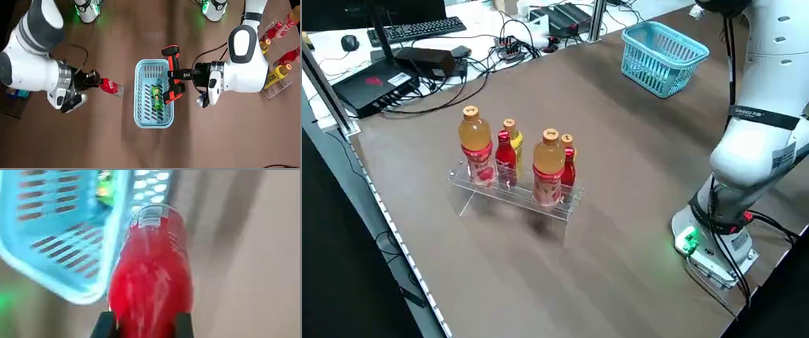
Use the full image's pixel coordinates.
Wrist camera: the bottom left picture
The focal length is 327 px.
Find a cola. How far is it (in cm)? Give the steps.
Location: (150, 288)
Endpoints: (109, 308), (190, 309)
Apparent size = sqrt((190 - 109)^2 + (309 - 308)^2) = 81 px
Physical size ≈ 4.4 cm
Depth = focal length * physical size / apparent size = 327 * 4.4 / 81 = 17.8 cm
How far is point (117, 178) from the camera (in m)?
0.364
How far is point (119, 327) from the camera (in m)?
0.151
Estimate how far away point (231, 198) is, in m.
0.492
